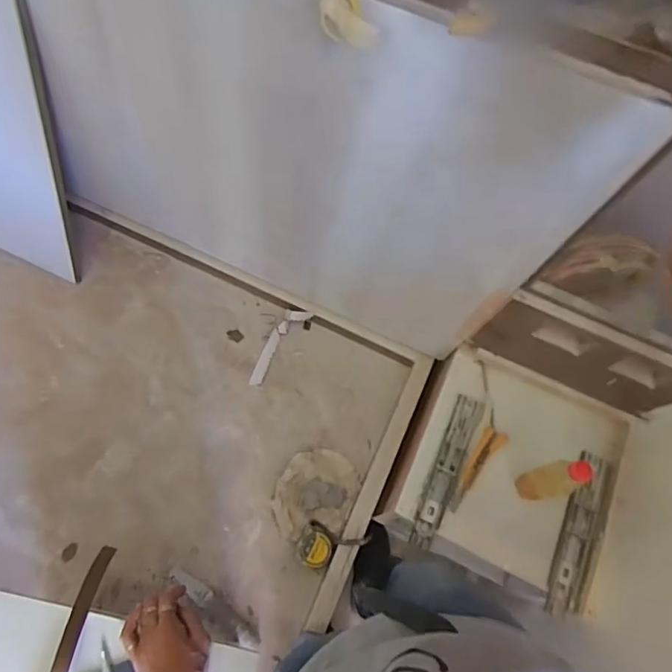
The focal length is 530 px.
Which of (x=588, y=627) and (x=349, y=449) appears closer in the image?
(x=588, y=627)

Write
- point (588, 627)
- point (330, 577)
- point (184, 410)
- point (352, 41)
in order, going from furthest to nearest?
point (184, 410) > point (330, 577) > point (588, 627) > point (352, 41)

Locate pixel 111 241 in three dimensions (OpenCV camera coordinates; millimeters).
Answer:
(-533, -221, 1187)

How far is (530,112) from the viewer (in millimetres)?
627

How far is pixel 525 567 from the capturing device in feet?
3.041

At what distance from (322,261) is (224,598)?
657mm

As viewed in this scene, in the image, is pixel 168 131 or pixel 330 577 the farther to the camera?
pixel 330 577

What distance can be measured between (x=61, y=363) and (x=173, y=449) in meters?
0.306

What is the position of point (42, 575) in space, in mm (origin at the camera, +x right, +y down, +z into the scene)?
(-566, 459, 948)

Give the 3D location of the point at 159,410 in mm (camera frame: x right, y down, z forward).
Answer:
(-373, 155, 1061)

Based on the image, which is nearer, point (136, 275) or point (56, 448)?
point (56, 448)

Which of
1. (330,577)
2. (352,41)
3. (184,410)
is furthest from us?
(184,410)

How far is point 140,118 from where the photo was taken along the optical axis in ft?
2.916

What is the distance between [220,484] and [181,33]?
786 millimetres

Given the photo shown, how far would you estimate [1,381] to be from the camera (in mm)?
1025

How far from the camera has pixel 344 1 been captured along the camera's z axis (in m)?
0.530

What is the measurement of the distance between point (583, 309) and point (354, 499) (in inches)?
20.95

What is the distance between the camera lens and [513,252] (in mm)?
777

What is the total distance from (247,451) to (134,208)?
1.927ft

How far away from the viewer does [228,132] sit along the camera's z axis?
81.4 centimetres

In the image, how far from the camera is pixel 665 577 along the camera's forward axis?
90.6 centimetres

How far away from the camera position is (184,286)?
1164 millimetres

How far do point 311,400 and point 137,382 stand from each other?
0.369 metres
